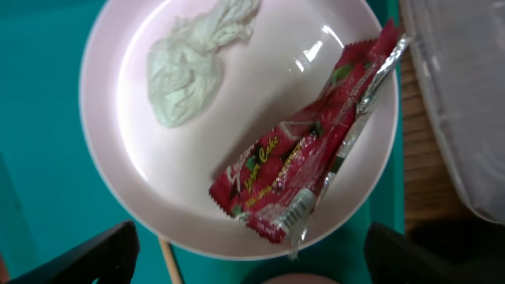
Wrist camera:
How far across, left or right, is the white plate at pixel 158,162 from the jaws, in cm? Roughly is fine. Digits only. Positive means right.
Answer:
-6
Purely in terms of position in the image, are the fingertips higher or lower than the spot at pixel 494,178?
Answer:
lower
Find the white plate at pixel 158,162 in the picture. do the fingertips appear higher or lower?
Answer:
lower
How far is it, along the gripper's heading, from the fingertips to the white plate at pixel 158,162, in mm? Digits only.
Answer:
83
